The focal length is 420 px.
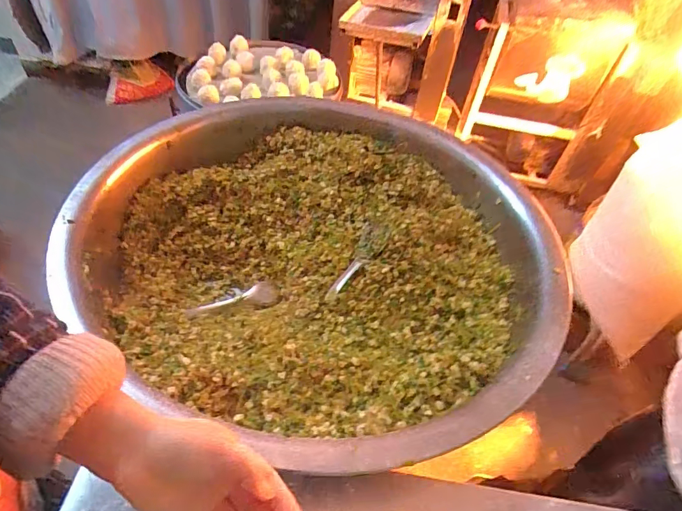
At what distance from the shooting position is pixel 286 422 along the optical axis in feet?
1.649

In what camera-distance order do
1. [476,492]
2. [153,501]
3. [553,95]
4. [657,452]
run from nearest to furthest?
1. [153,501]
2. [476,492]
3. [657,452]
4. [553,95]

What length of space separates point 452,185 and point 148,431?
717 millimetres

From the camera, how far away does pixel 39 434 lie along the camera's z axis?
259 millimetres

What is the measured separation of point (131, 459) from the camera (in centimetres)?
28.3

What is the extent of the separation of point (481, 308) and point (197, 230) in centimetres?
51.1

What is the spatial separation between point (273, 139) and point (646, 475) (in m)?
0.831

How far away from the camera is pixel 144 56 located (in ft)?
7.519

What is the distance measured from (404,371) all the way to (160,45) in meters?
2.415

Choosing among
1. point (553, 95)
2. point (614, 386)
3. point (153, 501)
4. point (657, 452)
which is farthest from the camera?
point (553, 95)

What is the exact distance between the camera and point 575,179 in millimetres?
2163

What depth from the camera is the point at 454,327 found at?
0.690 meters

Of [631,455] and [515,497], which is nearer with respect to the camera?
[515,497]

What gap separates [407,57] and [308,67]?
609 mm

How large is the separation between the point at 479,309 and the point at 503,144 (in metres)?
1.740

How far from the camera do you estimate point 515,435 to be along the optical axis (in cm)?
133.0

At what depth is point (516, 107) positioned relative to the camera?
2.103 m

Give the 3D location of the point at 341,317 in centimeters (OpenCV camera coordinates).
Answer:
(-0.1, 10.3, 69.7)

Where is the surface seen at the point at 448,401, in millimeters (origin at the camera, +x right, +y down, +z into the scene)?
(131, 182, 529)

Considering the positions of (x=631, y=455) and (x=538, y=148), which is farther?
(x=538, y=148)

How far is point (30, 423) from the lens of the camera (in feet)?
0.854

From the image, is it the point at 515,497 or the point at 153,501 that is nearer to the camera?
the point at 153,501

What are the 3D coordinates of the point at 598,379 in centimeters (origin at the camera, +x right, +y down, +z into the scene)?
(81.9, 39.9, 141.2)
